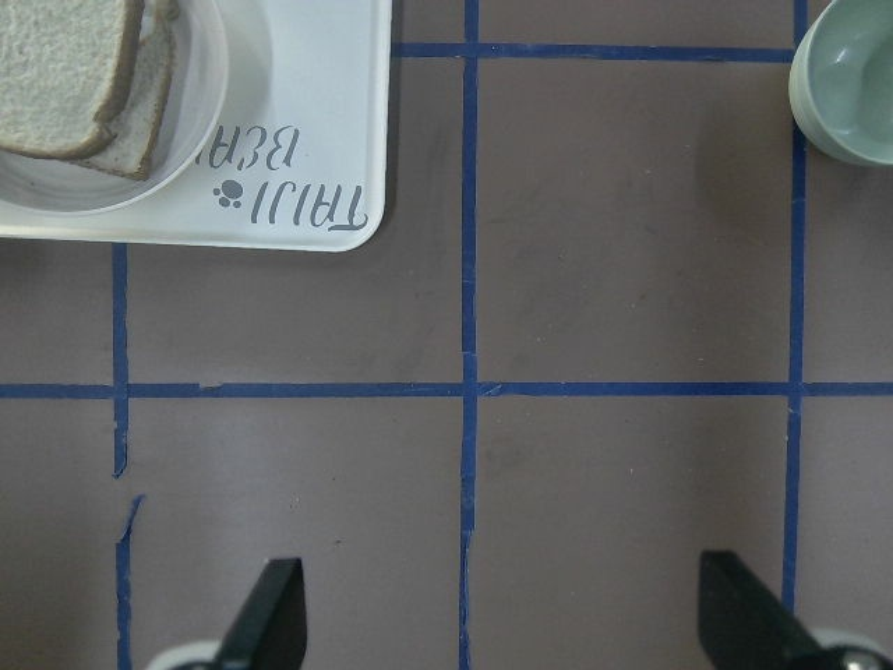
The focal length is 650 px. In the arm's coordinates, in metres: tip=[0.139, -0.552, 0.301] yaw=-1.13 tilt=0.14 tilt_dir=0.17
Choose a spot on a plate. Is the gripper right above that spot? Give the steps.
Plate: pixel (42, 187)
Going straight down, the gripper lands at: (452, 426)
Error right in the image ≈ -0.281 m
Error up in the image ≈ 0.173 m
Image right, in the arm's axes = (cos(yaw), sin(yaw)) = (cos(-1.13), sin(-1.13)) = (0.427, -0.904)
Image up, in the arm's axes = (-sin(yaw), cos(yaw)) = (0.904, 0.427)
Move = error right · image right + error up · image up = -0.281 · (0.427, -0.904) + 0.173 · (0.904, 0.427) = (0.036, 0.328) m
Goal = tip + move = (0.139, -0.552) + (0.036, 0.328) = (0.175, -0.224) m
Length of the move = √(0.036² + 0.328²) = 0.330 m
Lined up (within 0.02 m)? 0.330 ≥ 0.02, so no
